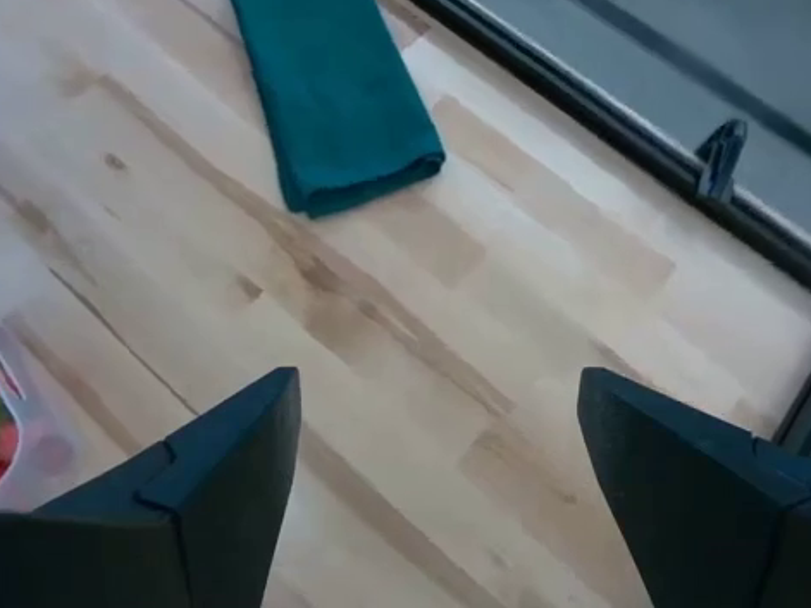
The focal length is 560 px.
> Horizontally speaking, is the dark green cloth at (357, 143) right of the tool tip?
No
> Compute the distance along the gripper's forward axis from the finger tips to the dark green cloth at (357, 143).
33.7 cm
